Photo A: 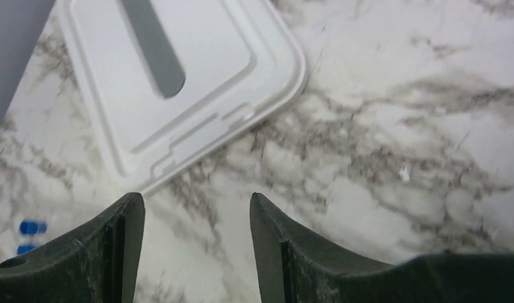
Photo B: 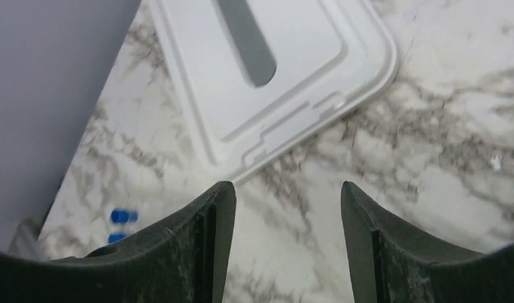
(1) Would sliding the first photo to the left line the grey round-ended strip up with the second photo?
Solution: no
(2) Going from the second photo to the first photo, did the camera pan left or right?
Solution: right
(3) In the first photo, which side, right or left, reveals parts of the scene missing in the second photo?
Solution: right
